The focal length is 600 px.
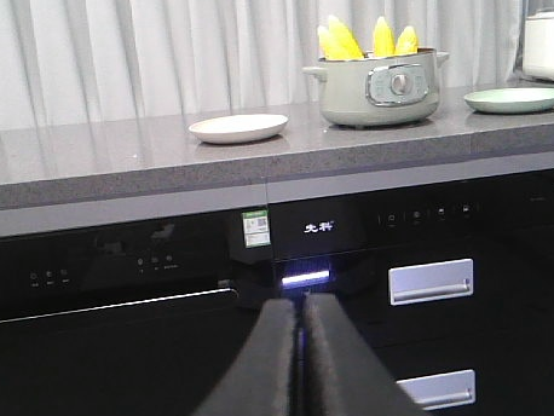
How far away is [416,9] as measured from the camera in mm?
1594

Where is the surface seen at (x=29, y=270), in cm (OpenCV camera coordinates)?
(-41.4, 10.4, 103.1)

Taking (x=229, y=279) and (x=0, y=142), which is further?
(x=0, y=142)

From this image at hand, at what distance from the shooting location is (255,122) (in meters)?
1.250

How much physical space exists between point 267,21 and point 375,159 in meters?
0.705

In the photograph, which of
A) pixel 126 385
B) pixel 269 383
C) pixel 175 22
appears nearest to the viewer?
pixel 269 383

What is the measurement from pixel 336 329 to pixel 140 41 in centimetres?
154.2

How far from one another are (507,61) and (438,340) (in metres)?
0.888

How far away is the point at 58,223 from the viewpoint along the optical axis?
3.320 ft

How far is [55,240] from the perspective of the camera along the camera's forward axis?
1021 mm

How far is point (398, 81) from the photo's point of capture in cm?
107.8

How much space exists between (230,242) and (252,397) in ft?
3.219

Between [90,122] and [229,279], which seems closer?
[229,279]

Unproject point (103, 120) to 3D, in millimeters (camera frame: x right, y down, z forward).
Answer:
(-456, -231, 1590)

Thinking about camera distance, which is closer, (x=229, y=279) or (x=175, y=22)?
(x=229, y=279)

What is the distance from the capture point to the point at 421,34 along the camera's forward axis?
161.5 cm

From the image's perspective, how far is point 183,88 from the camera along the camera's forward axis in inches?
63.08

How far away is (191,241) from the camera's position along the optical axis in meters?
1.049

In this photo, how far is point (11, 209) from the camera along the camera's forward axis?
99.5cm

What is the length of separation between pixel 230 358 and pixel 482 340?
1.608ft

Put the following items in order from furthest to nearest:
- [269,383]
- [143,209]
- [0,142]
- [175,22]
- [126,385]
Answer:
[175,22] > [0,142] > [126,385] > [143,209] > [269,383]

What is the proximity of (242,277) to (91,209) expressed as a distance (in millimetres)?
283

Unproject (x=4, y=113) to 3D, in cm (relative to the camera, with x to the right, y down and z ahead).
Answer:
(-69.9, -24.5, 156.3)
